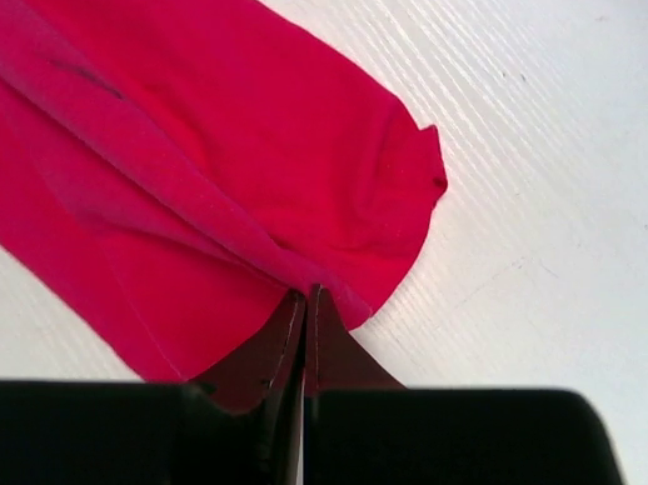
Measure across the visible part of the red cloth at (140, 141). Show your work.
Actual size: about 16.3 cm
Edges: (36, 273), (254, 0)
Size in pixels = sqrt((254 - 36)^2 + (273 - 0)^2) = 349 px
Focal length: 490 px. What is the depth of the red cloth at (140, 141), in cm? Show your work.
Depth = focal length * actual size / size in pixels = 490 * 16.3 / 349 = 22.9 cm
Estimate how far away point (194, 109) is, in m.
0.221
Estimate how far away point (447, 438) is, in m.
0.031
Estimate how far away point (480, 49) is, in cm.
24.4
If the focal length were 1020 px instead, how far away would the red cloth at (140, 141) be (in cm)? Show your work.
Depth = focal length * actual size / size in pixels = 1020 * 16.3 / 349 = 47.6 cm
